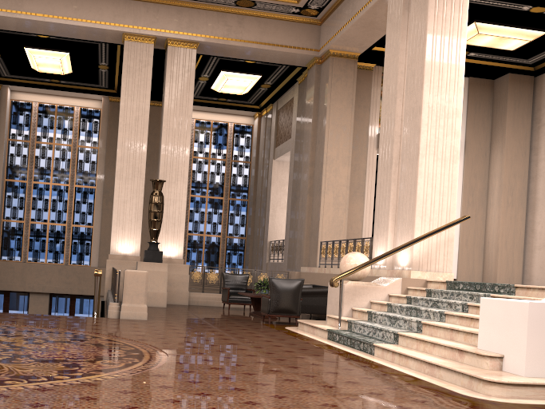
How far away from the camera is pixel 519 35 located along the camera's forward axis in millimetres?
15789

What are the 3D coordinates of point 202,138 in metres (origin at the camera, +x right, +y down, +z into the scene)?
(-2.46, -2.28, 24.66)

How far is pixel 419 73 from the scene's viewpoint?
11771 millimetres

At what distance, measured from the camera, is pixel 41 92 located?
2330cm

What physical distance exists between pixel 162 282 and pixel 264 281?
2400 millimetres

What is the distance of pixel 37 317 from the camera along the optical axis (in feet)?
34.3

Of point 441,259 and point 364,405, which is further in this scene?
point 441,259

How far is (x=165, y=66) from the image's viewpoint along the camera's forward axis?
17469mm

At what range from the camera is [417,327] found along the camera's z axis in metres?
8.71

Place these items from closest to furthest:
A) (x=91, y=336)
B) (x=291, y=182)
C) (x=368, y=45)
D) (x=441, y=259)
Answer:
(x=91, y=336)
(x=441, y=259)
(x=368, y=45)
(x=291, y=182)

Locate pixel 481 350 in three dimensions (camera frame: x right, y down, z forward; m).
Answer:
(2.04, 1.42, 6.88)

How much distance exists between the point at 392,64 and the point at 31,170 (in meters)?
14.5

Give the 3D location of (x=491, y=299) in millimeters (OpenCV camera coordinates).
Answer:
(2123, 932, 6893)

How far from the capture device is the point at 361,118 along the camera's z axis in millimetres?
18203

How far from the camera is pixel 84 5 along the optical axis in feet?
54.5

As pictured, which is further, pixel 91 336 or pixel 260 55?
pixel 260 55

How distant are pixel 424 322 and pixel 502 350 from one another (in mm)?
1933

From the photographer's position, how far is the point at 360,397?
213 inches

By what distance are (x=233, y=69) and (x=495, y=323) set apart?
47.5 ft

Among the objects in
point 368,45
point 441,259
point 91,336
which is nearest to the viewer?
point 91,336

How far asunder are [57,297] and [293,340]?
592 inches

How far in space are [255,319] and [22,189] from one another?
13027mm

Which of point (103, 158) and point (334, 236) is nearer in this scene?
point (334, 236)
